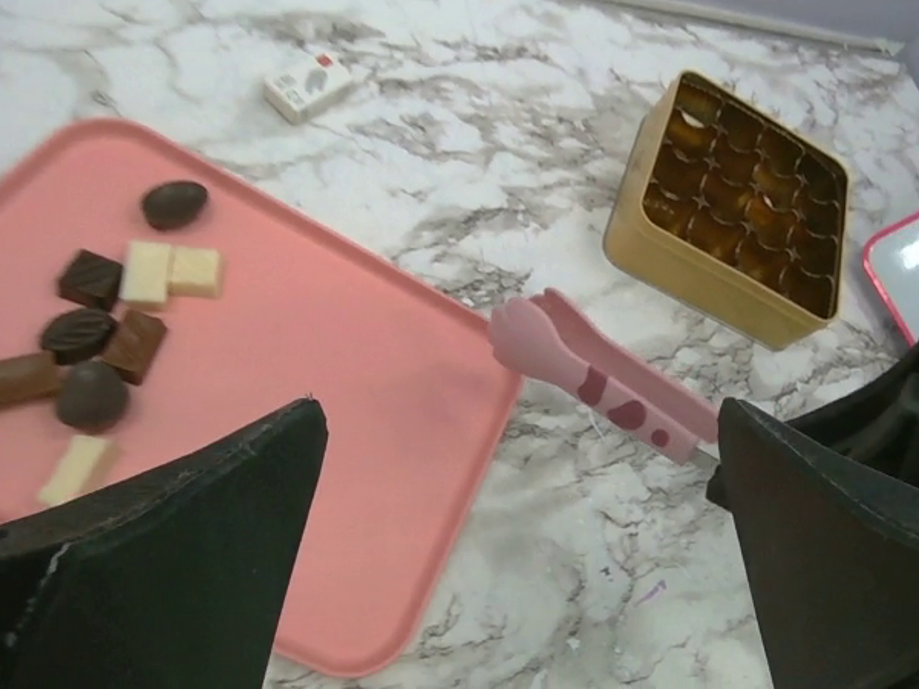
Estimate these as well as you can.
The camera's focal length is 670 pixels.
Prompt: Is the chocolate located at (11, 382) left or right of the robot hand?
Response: It's left for the chocolate located at (11, 382).

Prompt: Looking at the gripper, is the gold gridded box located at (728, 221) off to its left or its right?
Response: Right.

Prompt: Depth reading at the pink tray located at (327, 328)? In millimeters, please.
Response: Roughly 401 mm from the viewpoint.

